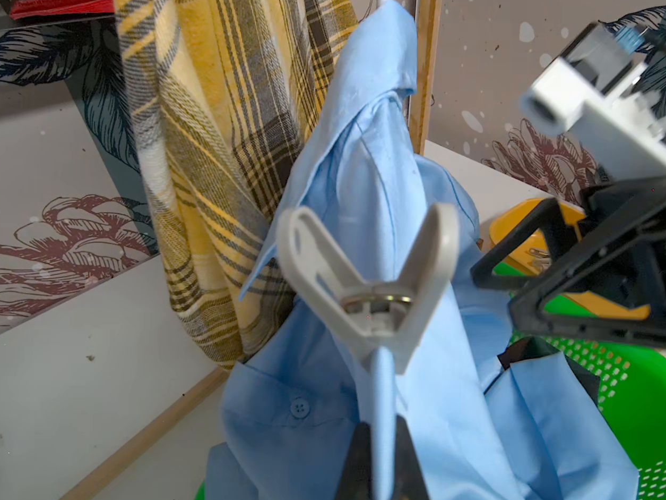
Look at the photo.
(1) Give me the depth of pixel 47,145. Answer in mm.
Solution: 489 millimetres
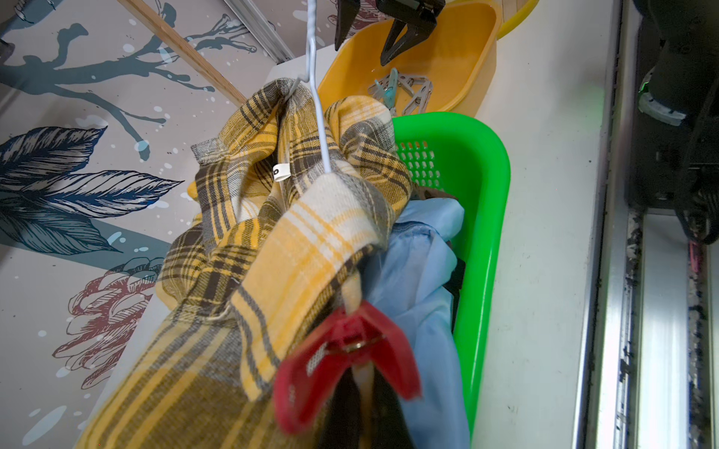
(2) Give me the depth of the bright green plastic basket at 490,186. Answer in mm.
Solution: 165 millimetres
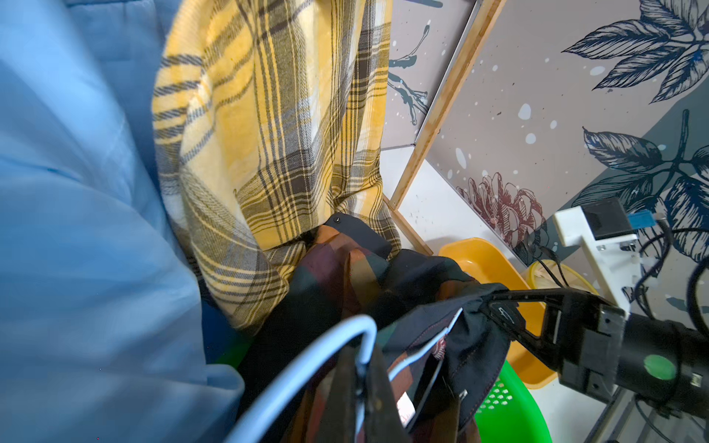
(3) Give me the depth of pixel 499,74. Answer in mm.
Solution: 629 millimetres
